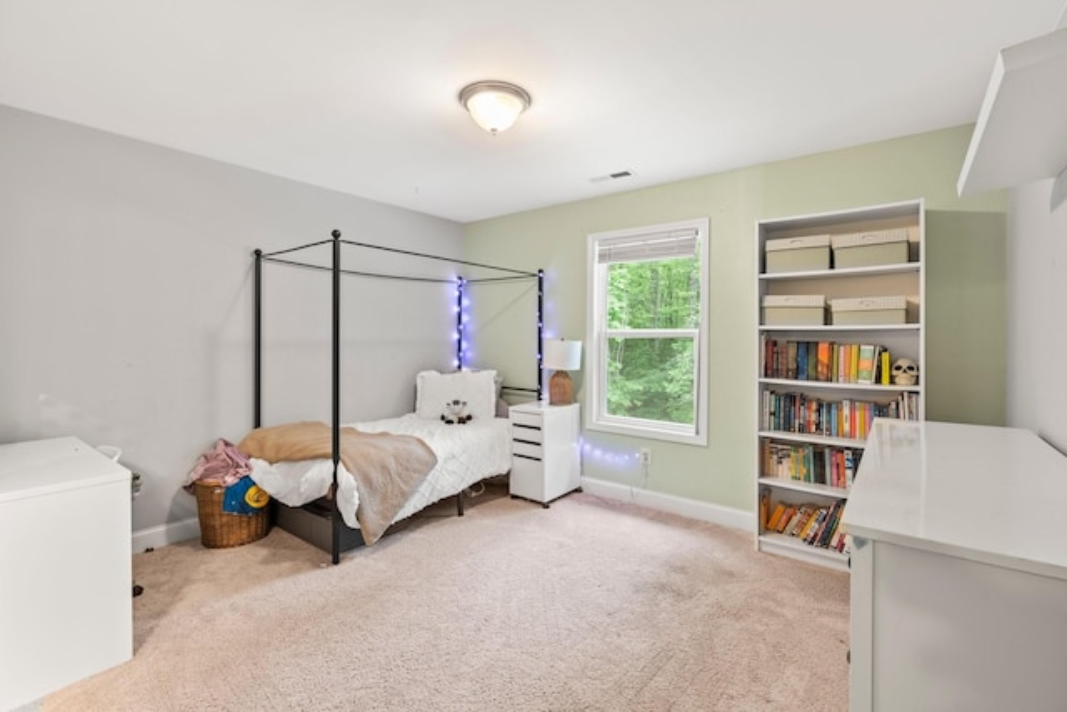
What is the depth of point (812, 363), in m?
2.943
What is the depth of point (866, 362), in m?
2.762
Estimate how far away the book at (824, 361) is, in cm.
288.7
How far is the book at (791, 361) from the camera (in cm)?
300.4
